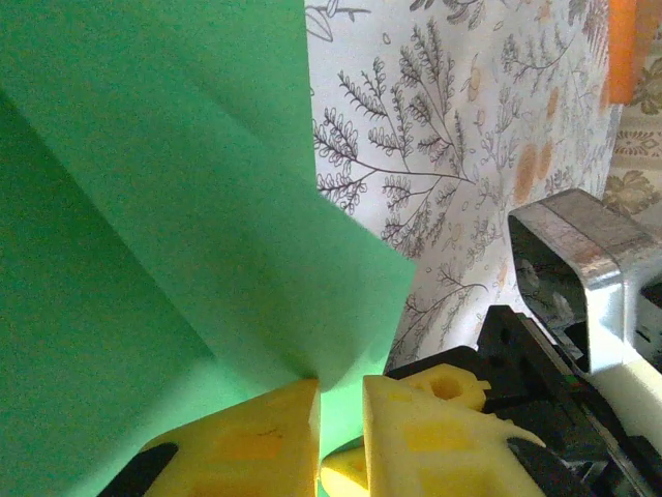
- What is the distance between pixel (71, 233) and pixel (167, 424), measured point to point in centimetres? Round it. Reply in plain English.
- The segment joining pixel (71, 233) and pixel (167, 424) has a length of 5 centimeters.
- How much distance separates the camera from pixel (167, 424) in centimetres? Round it. Reply in plain English.
- Along the camera's viewing axis, pixel (167, 424) is 9 centimeters out.
- Now find how far pixel (488, 296) is from pixel (475, 445). (Unit: centimetres) Round it. Reply in plain English.
- The 3D distance between pixel (475, 445) and pixel (488, 296) comes to 21 centimeters.
- the depth at pixel (219, 378) in centimetres? Round it. Reply in plain English.
- From where the picture was taken, pixel (219, 378) is about 10 centimeters away.
- Estimate how far from the lens pixel (71, 233) is. (Unit: centimetres) Round it. Reply in plain English.
- The camera's distance to pixel (71, 233) comes out to 7 centimeters.
- How much distance separates the camera from pixel (488, 296) in centimetres? Round it. Reply in plain English.
- In camera coordinates, pixel (488, 296) has a depth of 26 centimeters.
- Pixel (329, 290) is how far from the camera in centimetres? Round it. Reply in plain English.
- The camera is separated from pixel (329, 290) by 9 centimeters.
- Along the viewing direction, how far away is pixel (475, 445) in centimetres? Round it. Reply in plain English.
- The depth of pixel (475, 445) is 6 centimeters.
